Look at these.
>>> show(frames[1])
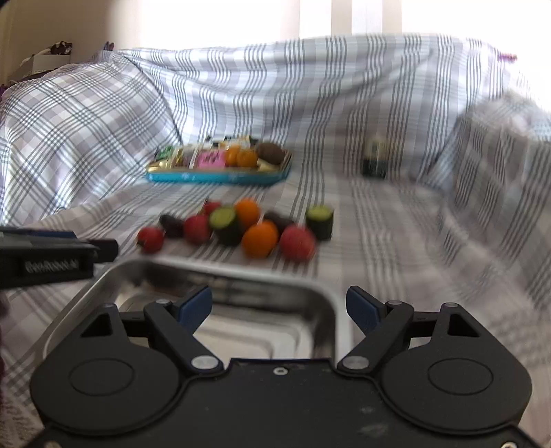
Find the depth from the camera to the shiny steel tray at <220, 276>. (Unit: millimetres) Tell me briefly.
The depth of the shiny steel tray at <220, 276> is 246mm.
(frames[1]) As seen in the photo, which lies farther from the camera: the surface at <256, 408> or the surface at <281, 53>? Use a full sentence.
For the surface at <256, 408> versus the surface at <281, 53>, the deeper object is the surface at <281, 53>.
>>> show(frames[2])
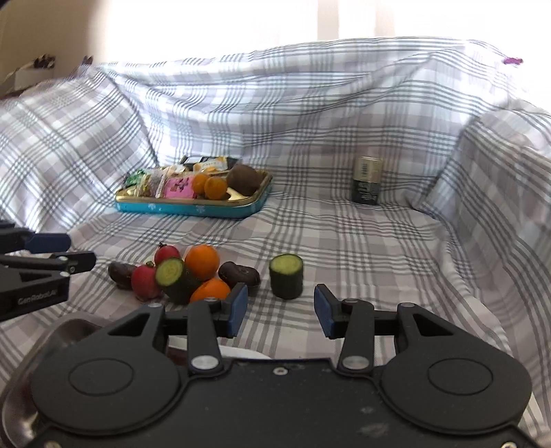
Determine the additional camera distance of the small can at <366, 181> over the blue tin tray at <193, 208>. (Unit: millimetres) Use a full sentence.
The additional distance from the camera to the small can at <366, 181>, beyond the blue tin tray at <193, 208>, is 75mm.
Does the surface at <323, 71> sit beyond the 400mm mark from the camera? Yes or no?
yes
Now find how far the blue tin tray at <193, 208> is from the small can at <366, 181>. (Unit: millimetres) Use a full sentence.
Measured point to point, the small can at <366, 181> and the blue tin tray at <193, 208> are 327mm apart.
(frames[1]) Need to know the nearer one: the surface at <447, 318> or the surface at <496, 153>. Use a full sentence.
Between the surface at <496, 153> and the surface at <447, 318>, the nearer to the camera turns out to be the surface at <447, 318>.
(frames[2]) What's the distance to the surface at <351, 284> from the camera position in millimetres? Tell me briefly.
The surface at <351, 284> is at a depth of 279mm.
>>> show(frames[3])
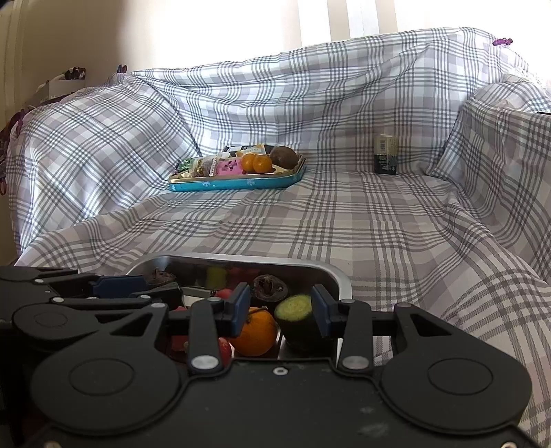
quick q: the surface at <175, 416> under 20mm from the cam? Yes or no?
no
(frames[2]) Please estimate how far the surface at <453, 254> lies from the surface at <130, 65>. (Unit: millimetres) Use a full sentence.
The 3D distance between the surface at <453, 254> and the surface at <130, 65> comes to 832mm.
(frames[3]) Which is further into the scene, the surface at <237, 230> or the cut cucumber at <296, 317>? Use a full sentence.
Between the surface at <237, 230> and the cut cucumber at <296, 317>, the more distant from the lens is the surface at <237, 230>.
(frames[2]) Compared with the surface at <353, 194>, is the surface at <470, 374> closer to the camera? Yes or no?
yes
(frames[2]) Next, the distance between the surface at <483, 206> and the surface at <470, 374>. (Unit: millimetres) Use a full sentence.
A straight line from the surface at <483, 206> to the surface at <470, 374> would be 374mm long.
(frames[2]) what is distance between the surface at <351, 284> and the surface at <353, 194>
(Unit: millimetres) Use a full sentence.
distance from the surface at <351, 284> to the surface at <353, 194> is roughly 268mm
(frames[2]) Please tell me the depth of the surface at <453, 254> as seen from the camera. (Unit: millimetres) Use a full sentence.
The estimated depth of the surface at <453, 254> from the camera is 323mm.
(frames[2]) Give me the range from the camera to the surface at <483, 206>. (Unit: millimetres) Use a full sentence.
The picture puts the surface at <483, 206> at a depth of 302mm.
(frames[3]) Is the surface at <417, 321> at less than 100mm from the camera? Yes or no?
yes
